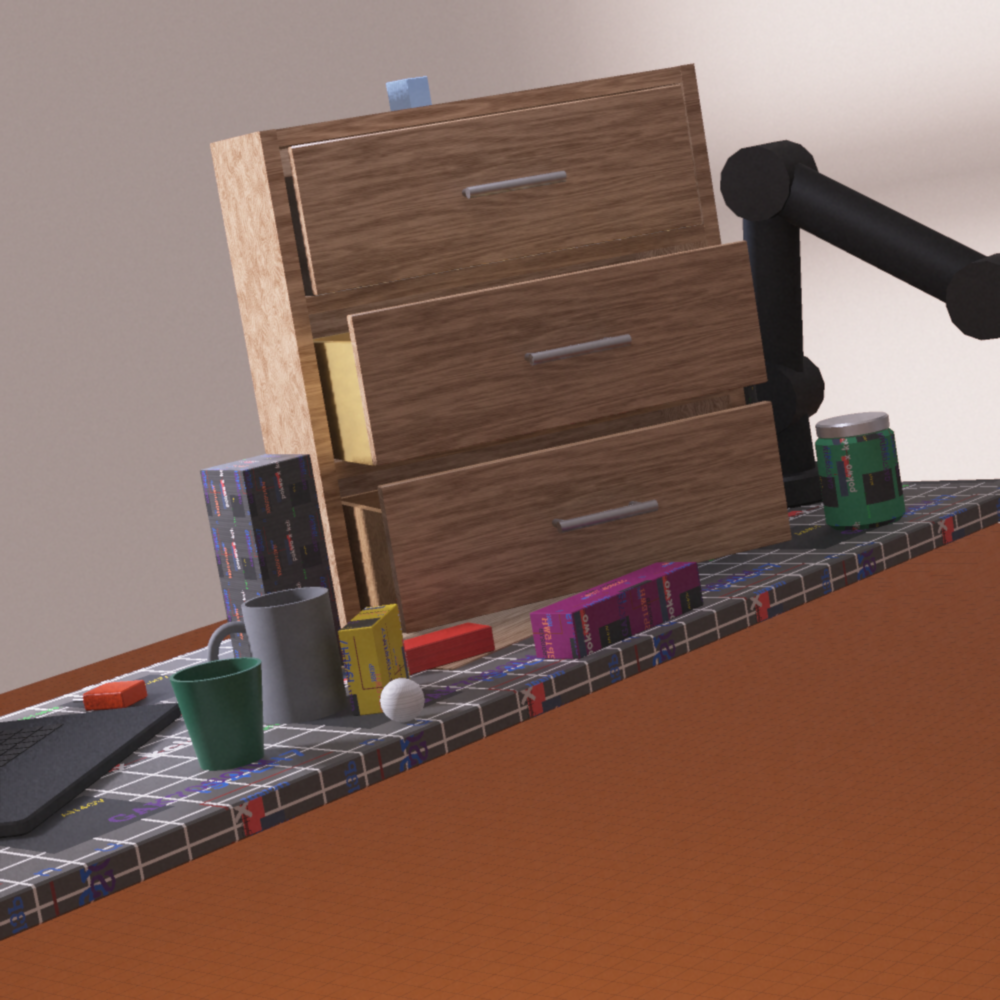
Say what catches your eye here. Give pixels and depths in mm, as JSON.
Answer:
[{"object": "jar", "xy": [859, 471], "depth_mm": 2418}, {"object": "box", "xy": [372, 656], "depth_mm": 1962}]

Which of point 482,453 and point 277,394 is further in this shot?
point 482,453

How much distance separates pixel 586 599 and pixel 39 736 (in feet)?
1.60

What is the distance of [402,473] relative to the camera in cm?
245.6

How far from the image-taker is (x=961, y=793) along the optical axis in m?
4.57

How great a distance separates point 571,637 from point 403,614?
203mm

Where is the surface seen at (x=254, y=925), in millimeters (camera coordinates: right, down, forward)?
(-462, 801, 4484)

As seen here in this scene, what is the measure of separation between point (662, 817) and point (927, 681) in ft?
3.29

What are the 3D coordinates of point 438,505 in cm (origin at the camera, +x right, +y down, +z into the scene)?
(-5.7, 0.5, 218.9)

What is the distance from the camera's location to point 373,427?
2.16 meters

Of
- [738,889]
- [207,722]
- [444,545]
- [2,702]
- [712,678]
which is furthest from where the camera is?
[2,702]

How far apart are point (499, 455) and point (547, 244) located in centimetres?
27.9

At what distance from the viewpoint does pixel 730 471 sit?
7.559 ft

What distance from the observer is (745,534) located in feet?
7.60

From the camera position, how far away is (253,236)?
228.4 cm

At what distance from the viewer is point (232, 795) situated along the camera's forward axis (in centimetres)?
178.1

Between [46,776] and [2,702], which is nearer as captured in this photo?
[46,776]

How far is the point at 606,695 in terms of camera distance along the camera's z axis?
5851 millimetres
